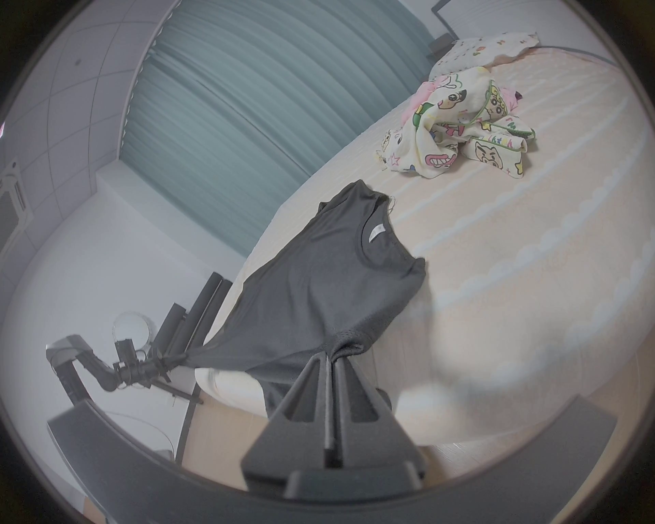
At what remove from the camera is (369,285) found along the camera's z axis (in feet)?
0.658

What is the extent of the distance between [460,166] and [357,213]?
20.1 centimetres

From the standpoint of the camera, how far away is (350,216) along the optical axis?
354 millimetres

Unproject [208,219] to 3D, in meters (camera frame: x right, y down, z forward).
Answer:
(-1.584, -0.577, 2.046)

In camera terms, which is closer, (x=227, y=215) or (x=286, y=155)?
(x=286, y=155)

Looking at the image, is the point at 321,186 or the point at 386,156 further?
the point at 321,186

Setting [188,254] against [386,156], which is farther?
[188,254]

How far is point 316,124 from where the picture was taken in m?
1.286

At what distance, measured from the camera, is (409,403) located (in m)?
0.109

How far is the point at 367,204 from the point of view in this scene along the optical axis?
1.092ft

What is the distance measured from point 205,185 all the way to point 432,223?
2.357 metres

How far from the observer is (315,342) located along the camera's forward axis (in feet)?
0.676

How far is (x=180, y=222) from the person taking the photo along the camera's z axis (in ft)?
6.181

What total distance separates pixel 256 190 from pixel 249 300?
5.436ft

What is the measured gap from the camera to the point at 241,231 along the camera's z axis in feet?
7.301

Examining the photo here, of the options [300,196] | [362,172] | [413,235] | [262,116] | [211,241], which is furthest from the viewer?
[211,241]

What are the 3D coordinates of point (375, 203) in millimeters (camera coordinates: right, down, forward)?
(89, -110, 315)

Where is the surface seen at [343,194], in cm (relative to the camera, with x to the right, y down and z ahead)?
(4.1, -17.3, 43.5)

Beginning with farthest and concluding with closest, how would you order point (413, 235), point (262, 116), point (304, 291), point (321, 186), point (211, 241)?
1. point (211, 241)
2. point (262, 116)
3. point (321, 186)
4. point (304, 291)
5. point (413, 235)

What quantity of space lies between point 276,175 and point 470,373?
1.945 meters

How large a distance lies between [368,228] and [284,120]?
5.298 ft

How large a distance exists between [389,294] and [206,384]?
0.636m

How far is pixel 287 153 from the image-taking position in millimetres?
1489
